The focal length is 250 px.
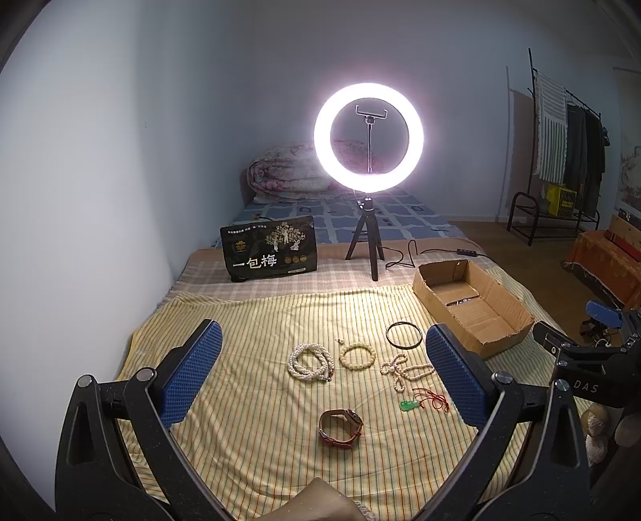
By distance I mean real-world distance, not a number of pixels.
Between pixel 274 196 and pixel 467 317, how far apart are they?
1.128 metres

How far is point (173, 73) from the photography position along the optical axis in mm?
495

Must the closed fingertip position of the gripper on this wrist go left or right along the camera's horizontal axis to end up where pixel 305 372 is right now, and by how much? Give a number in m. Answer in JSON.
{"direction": "left", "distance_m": 0.025}

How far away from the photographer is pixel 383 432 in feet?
0.868

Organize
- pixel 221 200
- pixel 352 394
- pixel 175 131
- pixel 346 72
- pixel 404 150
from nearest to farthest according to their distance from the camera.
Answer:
pixel 352 394 → pixel 404 150 → pixel 175 131 → pixel 221 200 → pixel 346 72

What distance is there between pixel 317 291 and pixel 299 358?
200mm

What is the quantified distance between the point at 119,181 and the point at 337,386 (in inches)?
22.64

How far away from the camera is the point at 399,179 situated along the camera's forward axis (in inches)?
22.25

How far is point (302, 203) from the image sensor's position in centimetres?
129.9

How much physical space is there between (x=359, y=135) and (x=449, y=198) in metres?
0.942

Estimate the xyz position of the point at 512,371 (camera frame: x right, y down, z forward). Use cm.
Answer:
(34.2, 21.1, 30.5)

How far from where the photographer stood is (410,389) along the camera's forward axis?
12.81 inches

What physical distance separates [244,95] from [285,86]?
30.8 cm

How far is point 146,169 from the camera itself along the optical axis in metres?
0.467

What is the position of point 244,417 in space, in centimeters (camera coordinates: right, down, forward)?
(-11.1, 23.7, 28.9)

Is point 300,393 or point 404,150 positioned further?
point 404,150

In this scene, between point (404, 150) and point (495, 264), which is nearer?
point (404, 150)

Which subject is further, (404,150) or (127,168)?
(404,150)

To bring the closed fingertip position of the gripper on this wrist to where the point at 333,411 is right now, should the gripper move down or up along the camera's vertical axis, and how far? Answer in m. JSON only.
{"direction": "down", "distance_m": 0.184}

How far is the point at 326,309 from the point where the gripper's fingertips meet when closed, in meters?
0.391

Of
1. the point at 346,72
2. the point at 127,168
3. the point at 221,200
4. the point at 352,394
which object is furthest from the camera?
the point at 346,72

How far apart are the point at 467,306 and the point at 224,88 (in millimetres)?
1302

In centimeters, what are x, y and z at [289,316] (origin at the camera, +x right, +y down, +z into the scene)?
(-6.6, 13.0, 49.3)

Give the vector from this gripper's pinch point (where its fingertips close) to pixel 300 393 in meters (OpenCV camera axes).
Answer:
(-0.031, 0.178, 0.200)

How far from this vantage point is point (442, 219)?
1073 mm

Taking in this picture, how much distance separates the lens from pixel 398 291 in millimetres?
558

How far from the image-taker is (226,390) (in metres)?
0.328
